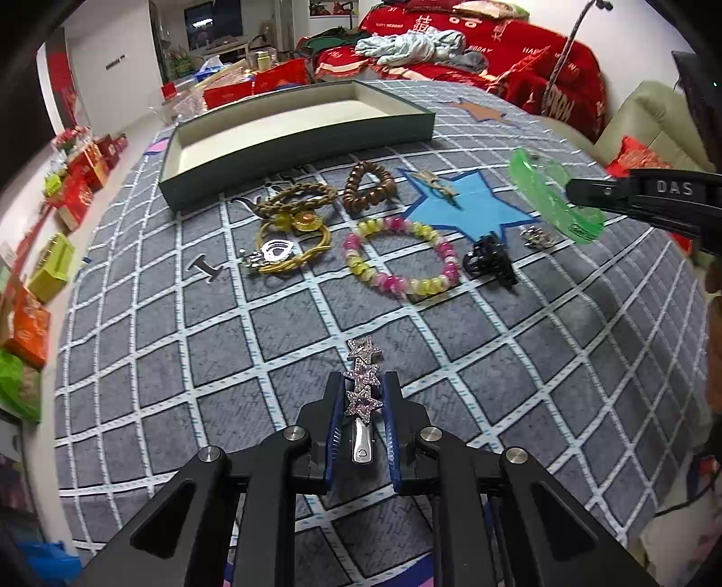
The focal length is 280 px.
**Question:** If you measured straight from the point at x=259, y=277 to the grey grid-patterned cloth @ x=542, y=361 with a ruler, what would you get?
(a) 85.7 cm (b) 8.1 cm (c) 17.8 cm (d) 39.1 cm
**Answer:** (c) 17.8 cm

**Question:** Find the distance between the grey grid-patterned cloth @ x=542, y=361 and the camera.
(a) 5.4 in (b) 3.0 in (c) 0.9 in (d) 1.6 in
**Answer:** (a) 5.4 in

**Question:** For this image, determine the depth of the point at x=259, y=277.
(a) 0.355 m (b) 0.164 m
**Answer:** (b) 0.164 m

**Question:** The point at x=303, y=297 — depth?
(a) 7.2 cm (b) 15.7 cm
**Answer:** (b) 15.7 cm

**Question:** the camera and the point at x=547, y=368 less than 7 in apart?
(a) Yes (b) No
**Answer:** (a) Yes

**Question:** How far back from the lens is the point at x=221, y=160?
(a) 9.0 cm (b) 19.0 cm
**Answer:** (b) 19.0 cm

